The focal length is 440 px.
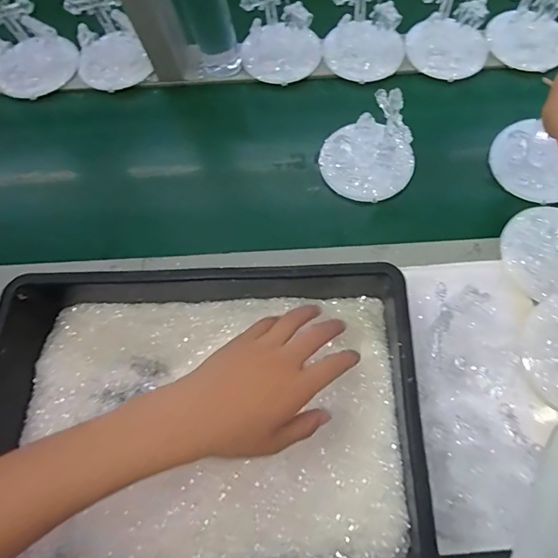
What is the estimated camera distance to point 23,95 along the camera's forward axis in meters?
0.699

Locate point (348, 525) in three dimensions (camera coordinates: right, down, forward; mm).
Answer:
(66, 218, 420)

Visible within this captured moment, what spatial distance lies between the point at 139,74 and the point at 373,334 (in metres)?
0.559

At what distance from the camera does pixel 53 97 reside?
2.364ft

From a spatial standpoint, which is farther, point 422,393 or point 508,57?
point 508,57

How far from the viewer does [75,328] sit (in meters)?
0.527

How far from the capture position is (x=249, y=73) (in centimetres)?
66.9

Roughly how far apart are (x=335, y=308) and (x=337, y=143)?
243 mm

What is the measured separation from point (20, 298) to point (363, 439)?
14.86 inches

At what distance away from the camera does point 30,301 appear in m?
0.494

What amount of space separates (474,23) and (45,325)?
716mm

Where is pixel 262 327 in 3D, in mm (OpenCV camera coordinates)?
(-13, 41, 407)

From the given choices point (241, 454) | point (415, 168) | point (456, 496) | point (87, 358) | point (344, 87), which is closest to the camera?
point (241, 454)

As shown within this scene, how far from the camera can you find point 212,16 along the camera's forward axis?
23.63 inches

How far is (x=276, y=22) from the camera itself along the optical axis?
0.656m

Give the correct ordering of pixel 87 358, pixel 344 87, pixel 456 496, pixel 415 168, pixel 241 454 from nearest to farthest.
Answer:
pixel 241 454
pixel 456 496
pixel 87 358
pixel 415 168
pixel 344 87

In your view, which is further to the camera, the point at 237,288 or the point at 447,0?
the point at 447,0

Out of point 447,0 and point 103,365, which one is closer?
point 103,365

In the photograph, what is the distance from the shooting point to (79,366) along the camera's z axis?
20.41 inches

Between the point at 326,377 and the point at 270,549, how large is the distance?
0.522ft

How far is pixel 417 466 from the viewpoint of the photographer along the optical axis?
0.388 m

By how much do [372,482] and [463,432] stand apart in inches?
4.19

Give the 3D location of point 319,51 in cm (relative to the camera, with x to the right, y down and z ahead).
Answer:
(6.6, -37.1, 66.6)
